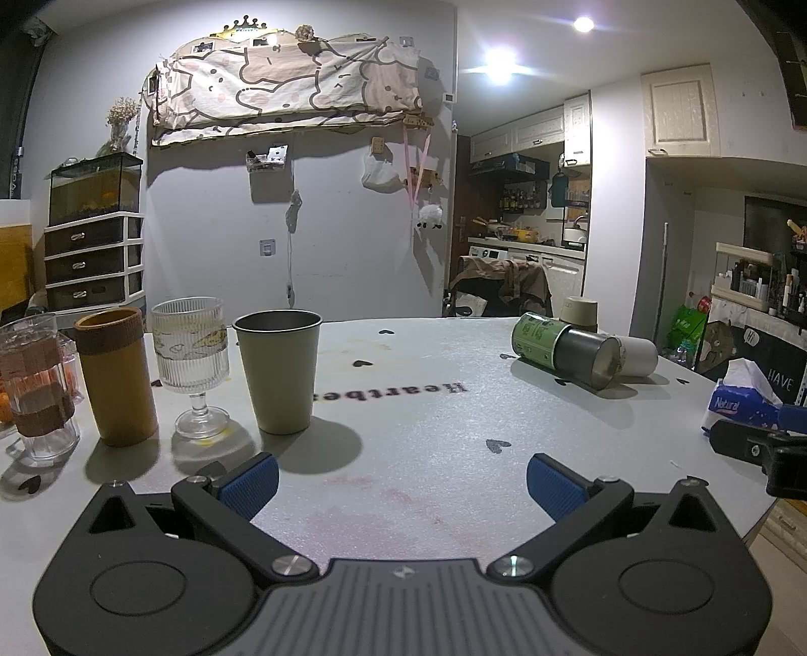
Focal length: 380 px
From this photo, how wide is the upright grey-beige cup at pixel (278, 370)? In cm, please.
around 6.4 cm
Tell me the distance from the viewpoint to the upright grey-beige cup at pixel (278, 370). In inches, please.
around 12.0 in
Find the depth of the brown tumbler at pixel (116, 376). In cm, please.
around 26.1 cm
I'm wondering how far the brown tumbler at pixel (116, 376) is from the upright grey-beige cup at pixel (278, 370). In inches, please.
around 6.1 in
